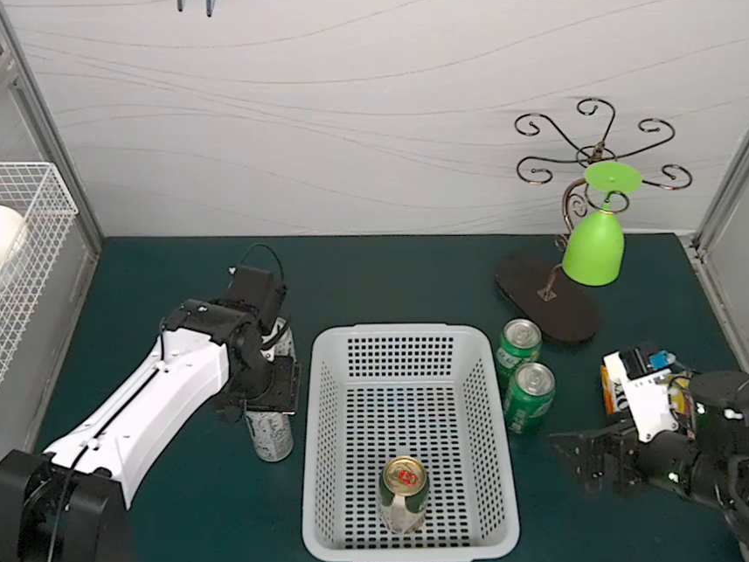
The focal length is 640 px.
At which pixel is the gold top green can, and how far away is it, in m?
(405, 482), 0.808 m
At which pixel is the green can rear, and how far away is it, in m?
(521, 341), 0.961 m
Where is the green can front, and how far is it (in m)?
(532, 385), 0.910 m
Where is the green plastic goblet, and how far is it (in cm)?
(593, 256), 94.0 cm
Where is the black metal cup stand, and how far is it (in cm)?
(561, 302), 113.9 cm
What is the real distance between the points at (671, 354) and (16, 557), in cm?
57.7
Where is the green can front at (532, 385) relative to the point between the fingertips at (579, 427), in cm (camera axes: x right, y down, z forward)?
-1.0, -2.4, 18.1
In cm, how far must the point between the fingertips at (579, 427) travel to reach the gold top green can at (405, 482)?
22.8
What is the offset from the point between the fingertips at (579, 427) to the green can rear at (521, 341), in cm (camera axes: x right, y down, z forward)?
-1.5, -8.4, 23.1
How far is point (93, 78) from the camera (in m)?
1.000
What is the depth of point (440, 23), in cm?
94.5
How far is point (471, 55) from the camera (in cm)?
99.4
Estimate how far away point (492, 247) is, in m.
1.275
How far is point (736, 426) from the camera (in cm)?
52.5
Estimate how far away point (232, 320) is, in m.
0.628
